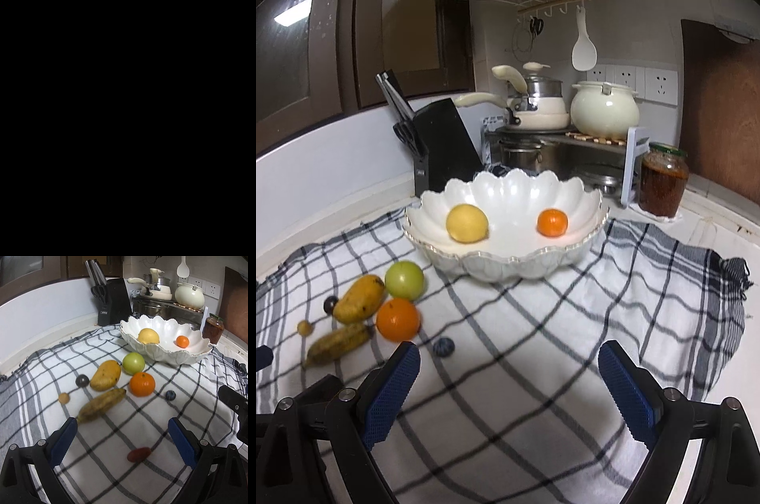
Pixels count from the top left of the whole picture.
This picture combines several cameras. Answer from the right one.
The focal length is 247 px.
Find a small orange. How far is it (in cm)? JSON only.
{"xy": [552, 222], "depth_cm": 34.0}
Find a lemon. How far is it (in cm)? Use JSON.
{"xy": [466, 222], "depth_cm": 32.9}
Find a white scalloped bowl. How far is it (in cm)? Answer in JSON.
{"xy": [569, 252], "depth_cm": 24.5}
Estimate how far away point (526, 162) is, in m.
0.545
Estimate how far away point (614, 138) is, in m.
0.432
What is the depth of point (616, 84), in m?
0.347
